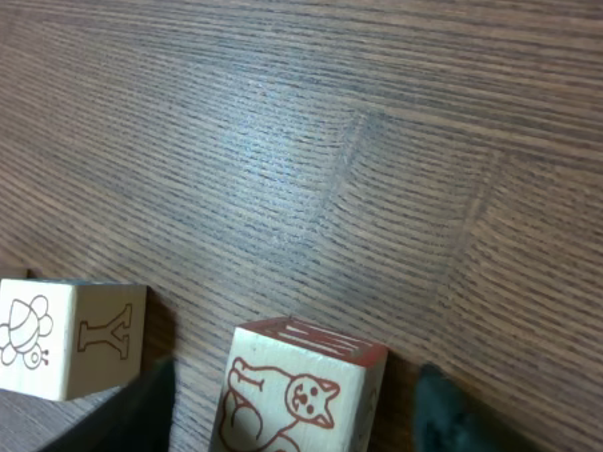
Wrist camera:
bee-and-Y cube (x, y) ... <66, 336>
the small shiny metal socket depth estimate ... Not found
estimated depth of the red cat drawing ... 8.6 cm
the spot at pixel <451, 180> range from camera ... 11.1 cm
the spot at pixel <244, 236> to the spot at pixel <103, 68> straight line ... 9.0 cm
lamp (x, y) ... No lamp in this image
